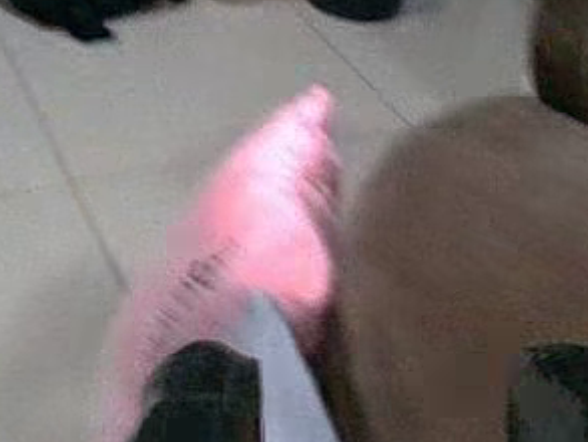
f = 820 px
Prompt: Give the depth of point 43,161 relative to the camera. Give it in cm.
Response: 111.2

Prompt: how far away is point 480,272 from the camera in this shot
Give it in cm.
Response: 45.9

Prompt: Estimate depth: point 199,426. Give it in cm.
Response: 7.2

